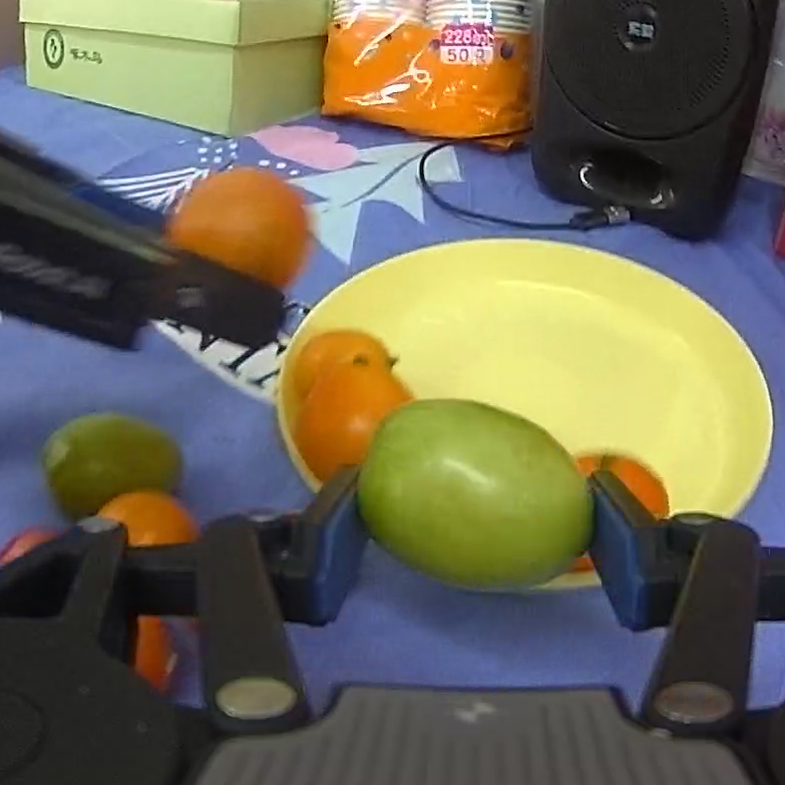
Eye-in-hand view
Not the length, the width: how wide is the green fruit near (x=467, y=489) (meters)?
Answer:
0.041
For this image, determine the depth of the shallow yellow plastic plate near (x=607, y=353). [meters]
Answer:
0.313
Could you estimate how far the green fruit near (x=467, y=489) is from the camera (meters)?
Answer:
0.118
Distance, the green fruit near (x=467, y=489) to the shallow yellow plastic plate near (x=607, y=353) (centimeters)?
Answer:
20.4
